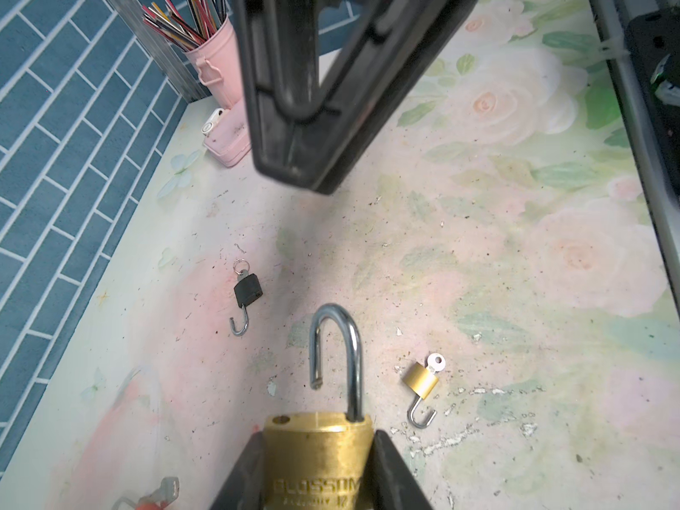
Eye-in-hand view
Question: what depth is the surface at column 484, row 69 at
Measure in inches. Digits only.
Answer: 15.3

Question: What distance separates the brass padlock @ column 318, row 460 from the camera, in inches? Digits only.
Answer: 3.3

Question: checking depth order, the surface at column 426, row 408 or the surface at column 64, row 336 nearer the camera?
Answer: surface at column 426, row 408

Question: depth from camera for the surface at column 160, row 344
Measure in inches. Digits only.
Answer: 14.0

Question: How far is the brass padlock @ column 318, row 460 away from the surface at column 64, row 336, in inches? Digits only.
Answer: 23.4

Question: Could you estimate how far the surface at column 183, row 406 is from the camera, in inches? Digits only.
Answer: 11.8

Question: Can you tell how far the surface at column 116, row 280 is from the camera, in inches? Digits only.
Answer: 17.9

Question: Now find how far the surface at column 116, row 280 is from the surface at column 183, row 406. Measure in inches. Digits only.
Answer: 11.1

